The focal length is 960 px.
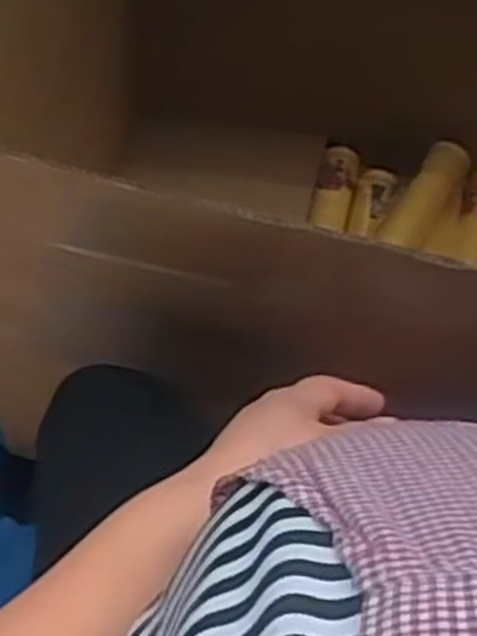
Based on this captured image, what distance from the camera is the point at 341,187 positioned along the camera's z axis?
1.474m

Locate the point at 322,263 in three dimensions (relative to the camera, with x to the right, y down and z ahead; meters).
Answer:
(0.071, -0.045, 0.817)

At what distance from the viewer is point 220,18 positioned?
1349 millimetres

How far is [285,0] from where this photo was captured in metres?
1.318

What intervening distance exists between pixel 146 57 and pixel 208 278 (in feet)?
2.394

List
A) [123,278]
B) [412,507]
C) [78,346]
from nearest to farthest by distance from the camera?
1. [412,507]
2. [123,278]
3. [78,346]

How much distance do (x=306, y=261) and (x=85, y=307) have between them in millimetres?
217

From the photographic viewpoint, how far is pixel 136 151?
1.609m

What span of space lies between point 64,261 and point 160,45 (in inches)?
26.15

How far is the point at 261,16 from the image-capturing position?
4.425 feet

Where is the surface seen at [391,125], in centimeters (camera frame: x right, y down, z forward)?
(25.2, -31.5, 161.3)

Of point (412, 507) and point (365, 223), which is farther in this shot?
point (365, 223)

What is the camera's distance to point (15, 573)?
120.7cm

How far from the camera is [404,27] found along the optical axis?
1417 mm

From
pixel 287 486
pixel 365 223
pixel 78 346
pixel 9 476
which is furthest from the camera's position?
pixel 365 223

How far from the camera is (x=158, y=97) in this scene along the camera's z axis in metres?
1.508

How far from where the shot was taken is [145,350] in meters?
0.930

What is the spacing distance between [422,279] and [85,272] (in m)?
0.291

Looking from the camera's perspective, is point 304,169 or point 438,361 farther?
point 304,169

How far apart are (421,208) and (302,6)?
324mm

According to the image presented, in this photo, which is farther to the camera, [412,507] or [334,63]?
[334,63]

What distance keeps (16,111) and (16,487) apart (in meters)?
0.603

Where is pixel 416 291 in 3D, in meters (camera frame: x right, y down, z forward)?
(0.153, -0.022, 0.832)
